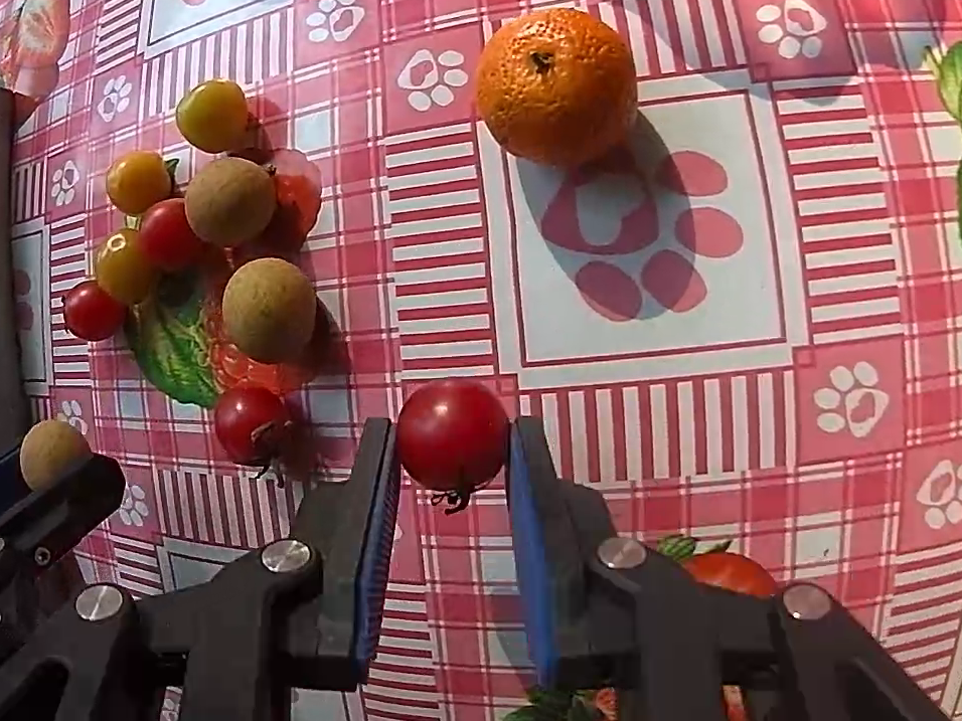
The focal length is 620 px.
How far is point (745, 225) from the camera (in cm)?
13.2
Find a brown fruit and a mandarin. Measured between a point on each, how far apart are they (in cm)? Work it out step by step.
Brown fruit: at (271, 307), depth ≈ 14.9 cm
Mandarin: at (555, 75), depth ≈ 11.9 cm
Offset across the image ≈ 8.1 cm
Depth offset = 14.9 - 11.9 = 3.0 cm
Distance = sqrt(offset across the image^2 + depth offset^2) = sqrt(8.1^2 + 3.0^2) = 8.6 cm
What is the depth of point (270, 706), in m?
0.051
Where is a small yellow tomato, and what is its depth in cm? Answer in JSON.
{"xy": [125, 275], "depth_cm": 17.2}
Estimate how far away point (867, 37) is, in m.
0.123
